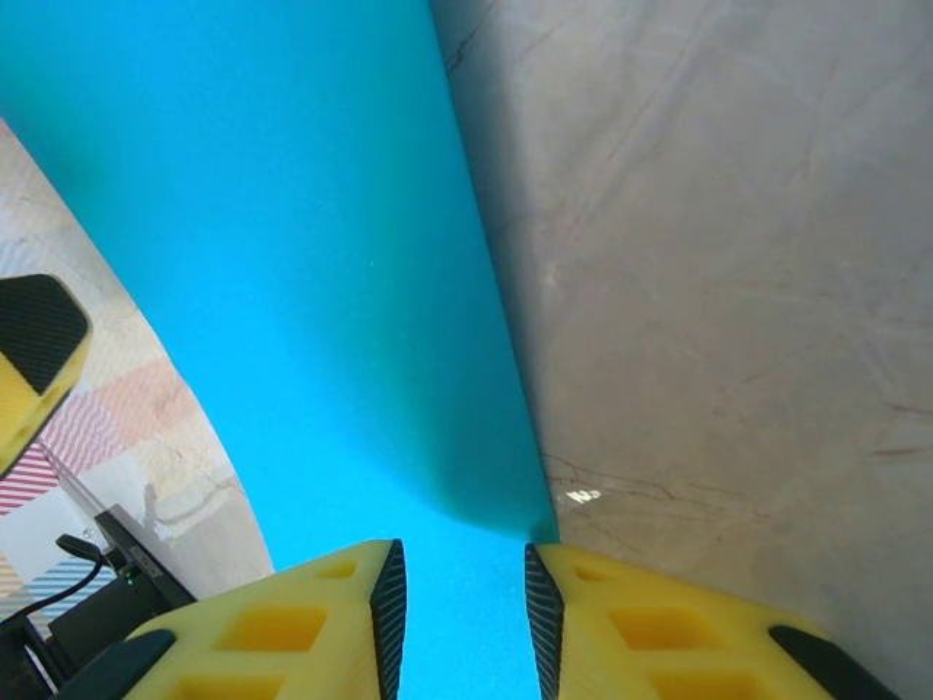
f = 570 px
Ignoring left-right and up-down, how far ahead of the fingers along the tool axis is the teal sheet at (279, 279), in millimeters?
29 mm
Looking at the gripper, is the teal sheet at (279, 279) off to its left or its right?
left
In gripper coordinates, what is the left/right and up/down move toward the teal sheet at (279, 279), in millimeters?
left 34 mm and up 39 mm
